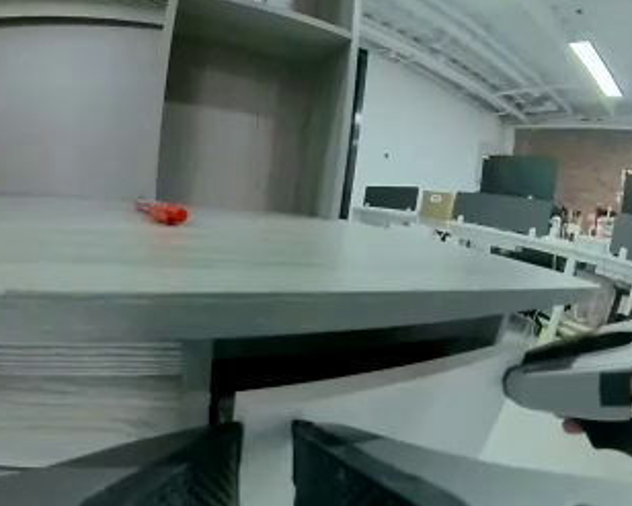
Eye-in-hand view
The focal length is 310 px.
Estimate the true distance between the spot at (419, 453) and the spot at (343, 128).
The spot at (419, 453) and the spot at (343, 128) are 0.431 m apart.

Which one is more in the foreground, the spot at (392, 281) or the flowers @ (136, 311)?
I don't see any flowers in this image.

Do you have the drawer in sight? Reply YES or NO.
YES

